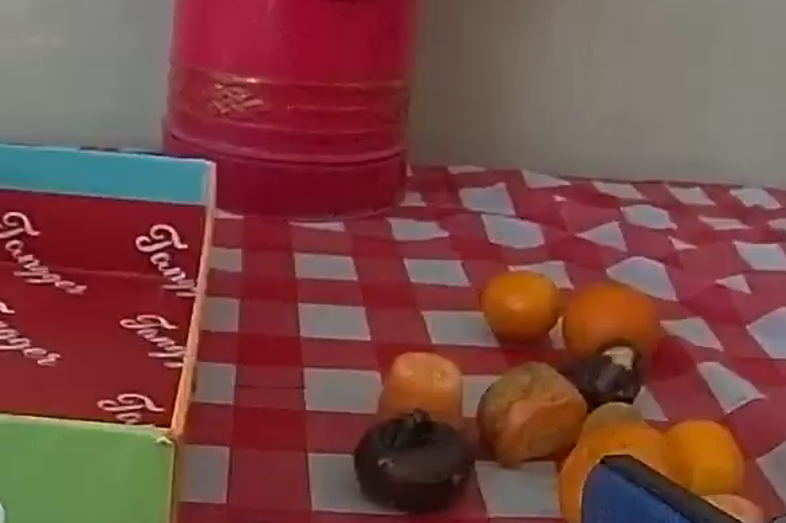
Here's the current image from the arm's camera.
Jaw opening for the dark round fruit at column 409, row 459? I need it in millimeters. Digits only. 36
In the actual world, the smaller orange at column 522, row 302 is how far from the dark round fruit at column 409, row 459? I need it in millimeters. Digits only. 143
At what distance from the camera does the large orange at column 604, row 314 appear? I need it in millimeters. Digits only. 394
